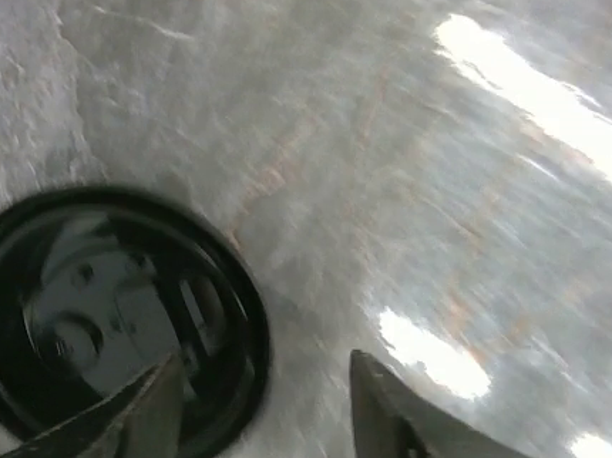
teleop check: sideways distance from claw to the black lid at (87, 283)?
1. right 5.1 centimeters
2. left 5.1 centimeters
=> 2
how far till the fingertips are even with the black lid at (87, 283)
=> 2.4 centimeters
